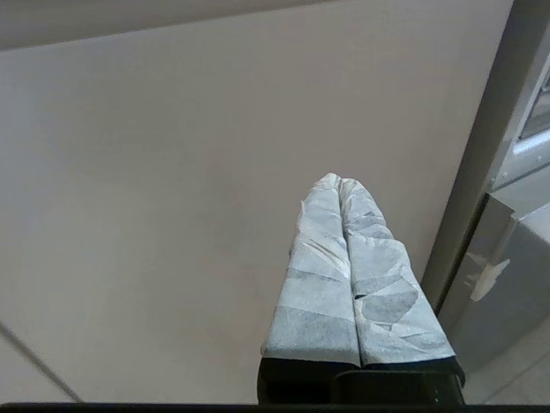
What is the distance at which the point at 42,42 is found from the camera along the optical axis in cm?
24.1

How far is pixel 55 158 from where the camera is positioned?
280 millimetres

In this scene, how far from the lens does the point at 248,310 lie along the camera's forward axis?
0.490m

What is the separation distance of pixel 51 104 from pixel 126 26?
7.2 cm

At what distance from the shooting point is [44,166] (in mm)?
280

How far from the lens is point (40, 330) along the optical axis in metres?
0.358

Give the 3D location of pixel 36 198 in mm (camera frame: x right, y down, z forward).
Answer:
(-173, -5, 290)

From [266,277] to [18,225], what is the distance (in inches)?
10.15

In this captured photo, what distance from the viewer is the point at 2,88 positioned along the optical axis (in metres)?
0.245

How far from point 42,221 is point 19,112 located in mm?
86

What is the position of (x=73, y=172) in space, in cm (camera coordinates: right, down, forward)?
(-14.8, -2.5, 29.2)

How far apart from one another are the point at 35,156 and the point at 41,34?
8.2 centimetres

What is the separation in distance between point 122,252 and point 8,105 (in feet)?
0.491

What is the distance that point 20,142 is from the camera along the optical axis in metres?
0.265

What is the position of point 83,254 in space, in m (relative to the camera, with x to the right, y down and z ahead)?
(-0.162, 0.041, 0.335)

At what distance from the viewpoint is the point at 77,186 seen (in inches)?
11.77

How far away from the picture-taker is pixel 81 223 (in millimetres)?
317

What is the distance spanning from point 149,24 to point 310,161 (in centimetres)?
19.5
